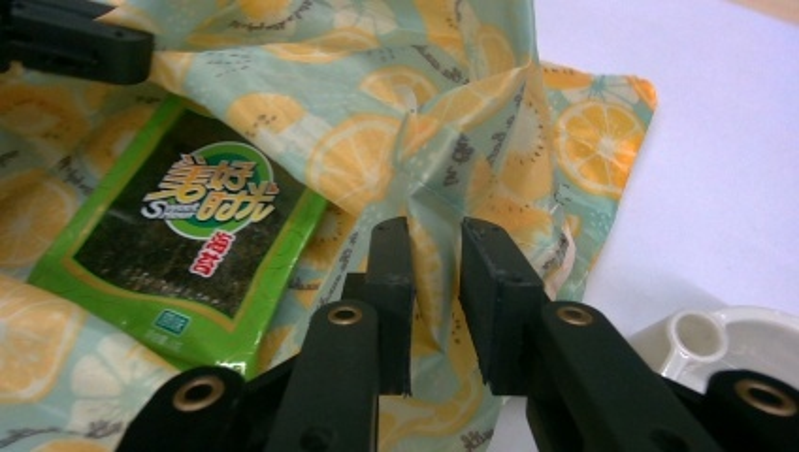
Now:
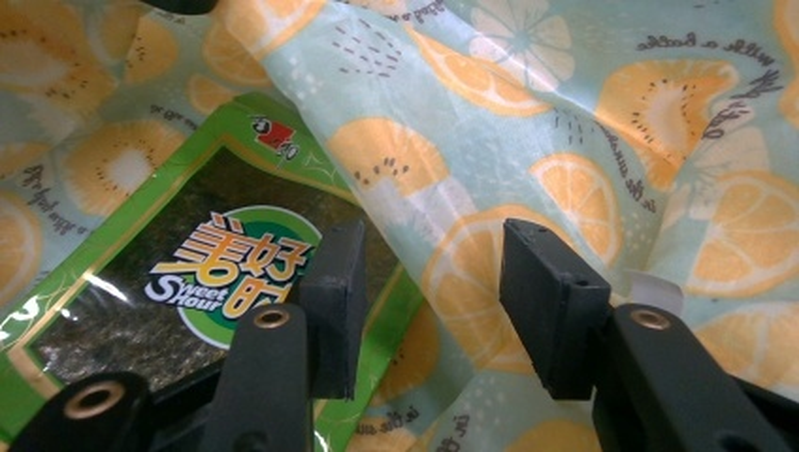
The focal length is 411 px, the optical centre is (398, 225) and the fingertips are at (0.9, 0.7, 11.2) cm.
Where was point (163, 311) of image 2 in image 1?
[156, 224]
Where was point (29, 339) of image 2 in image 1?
[72, 253]
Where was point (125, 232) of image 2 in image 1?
[122, 178]
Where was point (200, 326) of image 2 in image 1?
[182, 229]
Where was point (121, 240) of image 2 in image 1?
[121, 184]
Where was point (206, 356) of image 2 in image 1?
[188, 246]
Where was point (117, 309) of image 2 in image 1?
[125, 227]
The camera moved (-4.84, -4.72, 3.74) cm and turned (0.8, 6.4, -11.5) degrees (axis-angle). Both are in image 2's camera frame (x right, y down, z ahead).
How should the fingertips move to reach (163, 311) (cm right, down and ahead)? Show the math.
Match in image 1: (156, 224)
Lens distortion: small
Without the rotation = (156, 224) rotated by (-0.8, -6.4, 11.5) degrees = (95, 173)
Parallax in y = 173 - 311 = -138 px
Pixels from centre = 173 - 225 = -52 px
Depth = (focal length × move down - pixels from centre × move ahead) / parallax = (411 × (-4.72) - (-52) × 3.74) / (-138) = (-1939.92 - (-194.48)) / (-138) = -1745.44 / (-138) = 12.6 cm
Right of the camera = (x - centre x) × depth / focal length = (163 - 398) × 12.6 / 411 = -7.2 cm
Down from the camera = (y - centre y) × depth / focal length = (311 - 225) × 12.6 / 411 = 2.6 cm
From the fingertips = (right, down, depth) - fingertips = (-7.2, 2.6, 12.6) - (0.9, 0.7, 11.2) = (-8.1, 1.9, 1.4) cm
Would closing now pinch that exact spot? no
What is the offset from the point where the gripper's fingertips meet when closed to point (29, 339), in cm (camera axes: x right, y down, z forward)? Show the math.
Match in image 1: (72, 253)
Lens distortion: small
Without the rotation = (72, 253) rotated by (-0.8, -6.4, 11.5) degrees = (-10, 185)
Parallax in y = 185 - 339 = -154 px
Pixels from centre = 185 - 225 = -40 px
Depth = (focal length × move down - pixels from centre × move ahead) / parallax = (411 × (-4.72) - (-40) × 3.74) / (-154) = (-1939.92 - (-149.6)) / (-154) = -1790.32 / (-154) = 11.6 cm
Right of the camera = (x - centre x) × depth / focal length = (29 - 398) × 11.6 / 411 = -10.4 cm
Down from the camera = (y - centre y) × depth / focal length = (339 - 225) × 11.6 / 411 = 3.2 cm
From the fingertips = (right, down, depth) - fingertips = (-10.4, 3.2, 11.6) - (0.9, 0.7, 11.2) = (-11.3, 2.5, 0.4) cm
Would closing now pinch that exact spot? no
